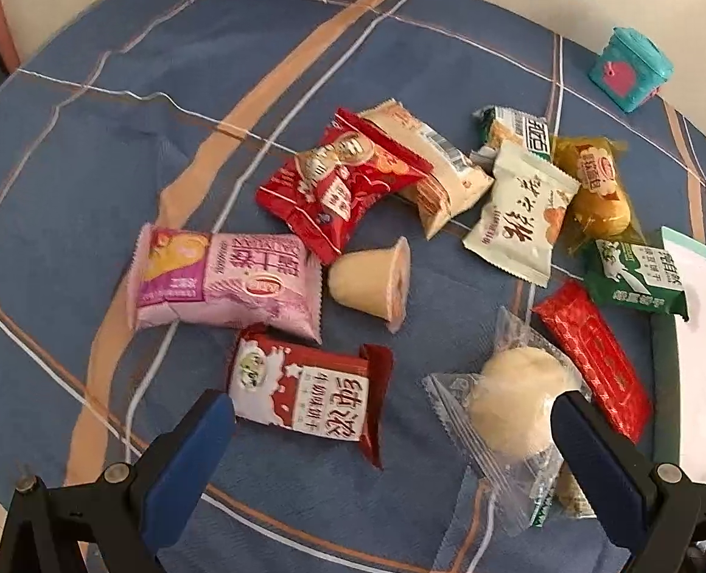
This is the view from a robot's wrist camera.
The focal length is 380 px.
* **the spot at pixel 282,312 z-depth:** 171 mm.
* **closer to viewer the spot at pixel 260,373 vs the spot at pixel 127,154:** The spot at pixel 260,373.
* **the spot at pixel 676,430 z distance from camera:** 165 mm.
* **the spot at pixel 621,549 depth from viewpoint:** 156 mm.
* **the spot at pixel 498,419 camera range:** 154 mm.
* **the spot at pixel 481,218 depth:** 222 mm.
